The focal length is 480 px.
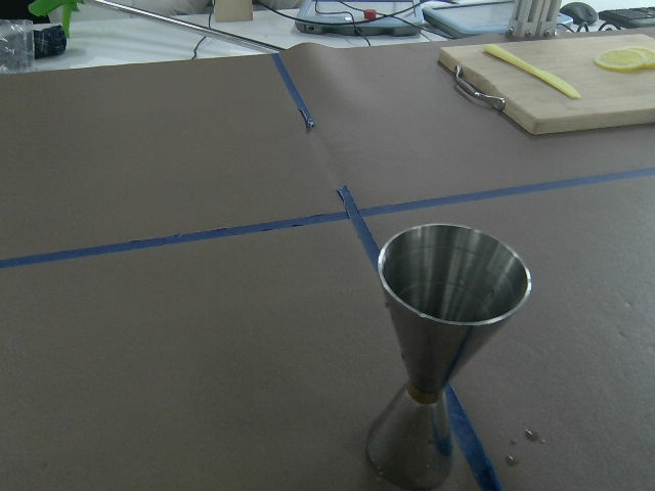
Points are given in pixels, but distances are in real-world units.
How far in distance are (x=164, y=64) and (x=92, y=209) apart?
333 millimetres

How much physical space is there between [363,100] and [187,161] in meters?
0.22

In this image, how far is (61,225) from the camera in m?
0.36

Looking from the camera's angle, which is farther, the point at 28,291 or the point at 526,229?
the point at 526,229

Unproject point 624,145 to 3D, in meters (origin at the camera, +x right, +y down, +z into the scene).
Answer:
(0.290, -0.100, 0.463)

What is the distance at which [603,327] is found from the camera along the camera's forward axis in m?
0.28

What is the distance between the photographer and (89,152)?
44.9cm

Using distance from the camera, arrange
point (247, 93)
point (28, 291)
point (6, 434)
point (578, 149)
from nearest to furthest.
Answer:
point (6, 434)
point (28, 291)
point (578, 149)
point (247, 93)

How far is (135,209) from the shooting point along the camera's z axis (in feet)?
1.24

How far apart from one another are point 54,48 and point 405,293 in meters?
1.07

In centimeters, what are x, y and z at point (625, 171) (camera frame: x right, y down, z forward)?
(26.7, -6.9, 42.5)

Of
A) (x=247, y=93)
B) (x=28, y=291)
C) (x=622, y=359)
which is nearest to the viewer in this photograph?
(x=622, y=359)

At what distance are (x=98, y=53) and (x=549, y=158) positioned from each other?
929mm

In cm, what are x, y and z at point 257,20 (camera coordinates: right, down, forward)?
(-17.5, -56.3, 117.7)

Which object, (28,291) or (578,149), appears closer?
(28,291)

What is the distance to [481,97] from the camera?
1.758 ft

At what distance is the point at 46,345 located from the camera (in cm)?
27.4

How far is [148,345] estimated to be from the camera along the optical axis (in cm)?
27.4

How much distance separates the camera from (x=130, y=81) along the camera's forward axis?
588mm

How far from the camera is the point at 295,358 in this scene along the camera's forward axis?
267 millimetres

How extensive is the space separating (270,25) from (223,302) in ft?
3.39

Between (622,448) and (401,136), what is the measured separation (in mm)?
332
